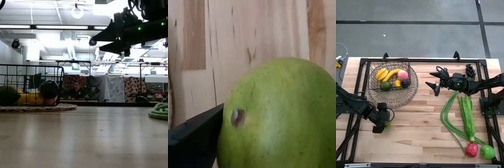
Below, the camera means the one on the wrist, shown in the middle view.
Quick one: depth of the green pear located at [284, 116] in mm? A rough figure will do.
63 mm
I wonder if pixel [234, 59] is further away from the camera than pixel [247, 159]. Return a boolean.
true
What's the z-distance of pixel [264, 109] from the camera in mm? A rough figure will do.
66 mm
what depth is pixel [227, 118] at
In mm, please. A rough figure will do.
79 mm
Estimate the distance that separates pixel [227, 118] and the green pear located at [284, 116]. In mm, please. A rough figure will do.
31 mm
